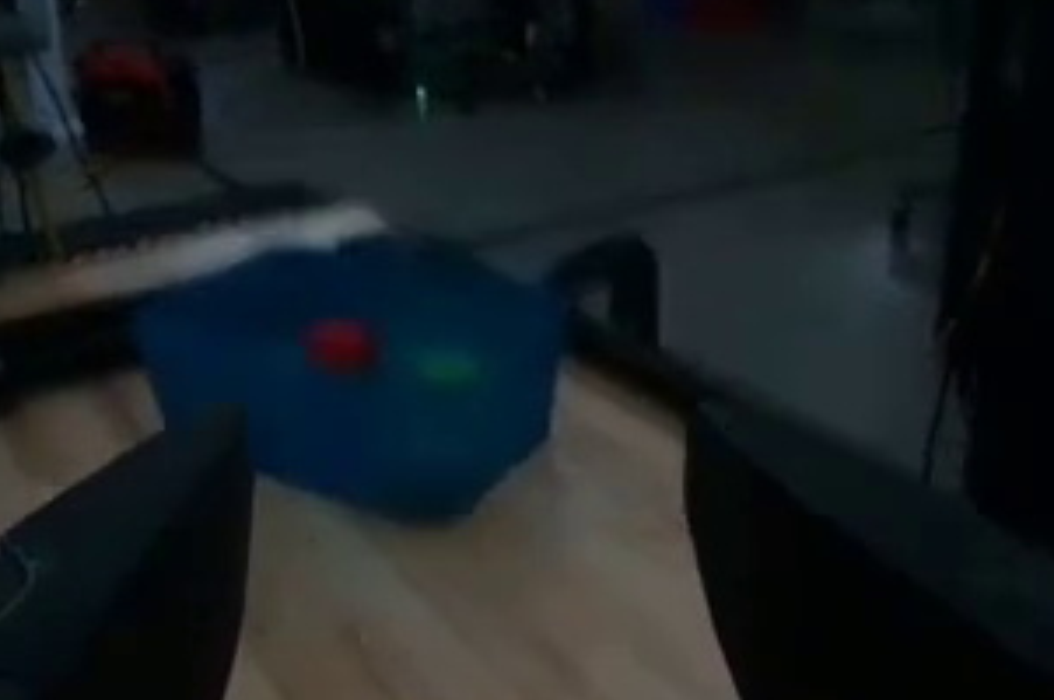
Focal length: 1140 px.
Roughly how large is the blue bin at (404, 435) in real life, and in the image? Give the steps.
Actual size ≈ 19.9 cm
Edges: (153, 302), (548, 423)
Size in the image = √((548 − 153)² + (423 − 302)²) = 413 px
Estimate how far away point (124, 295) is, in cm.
72.0
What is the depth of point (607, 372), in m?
0.61
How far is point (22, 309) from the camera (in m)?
0.70
